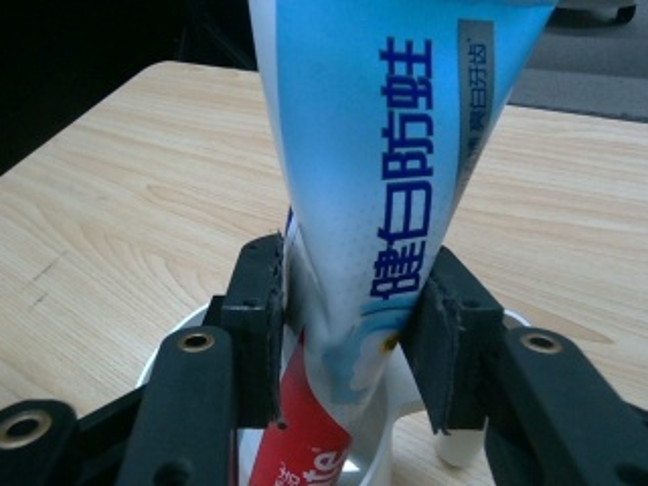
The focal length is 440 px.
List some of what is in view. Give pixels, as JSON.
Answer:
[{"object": "cup", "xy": [195, 318]}, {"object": "tube", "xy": [389, 152]}]

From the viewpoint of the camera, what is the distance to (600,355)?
0.216 meters

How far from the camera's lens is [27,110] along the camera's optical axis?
1.302 metres

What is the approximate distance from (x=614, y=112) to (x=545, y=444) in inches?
59.53

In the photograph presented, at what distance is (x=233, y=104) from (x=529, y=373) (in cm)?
40.6

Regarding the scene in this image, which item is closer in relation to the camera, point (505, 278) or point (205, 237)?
point (505, 278)

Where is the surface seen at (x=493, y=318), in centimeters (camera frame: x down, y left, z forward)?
(1.2, -2.8, 7.4)

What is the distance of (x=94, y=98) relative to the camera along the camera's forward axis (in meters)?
1.480

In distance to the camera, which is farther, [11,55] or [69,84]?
[69,84]

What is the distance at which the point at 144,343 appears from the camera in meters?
0.251

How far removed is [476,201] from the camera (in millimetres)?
293

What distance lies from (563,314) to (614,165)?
0.428 ft

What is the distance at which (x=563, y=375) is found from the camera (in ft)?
0.204

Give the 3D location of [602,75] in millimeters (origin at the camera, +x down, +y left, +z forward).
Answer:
(-520, -864, 1401)

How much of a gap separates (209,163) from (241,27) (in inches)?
52.97

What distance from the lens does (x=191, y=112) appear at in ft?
1.387

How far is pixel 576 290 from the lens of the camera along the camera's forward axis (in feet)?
0.789

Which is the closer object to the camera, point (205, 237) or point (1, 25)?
point (205, 237)
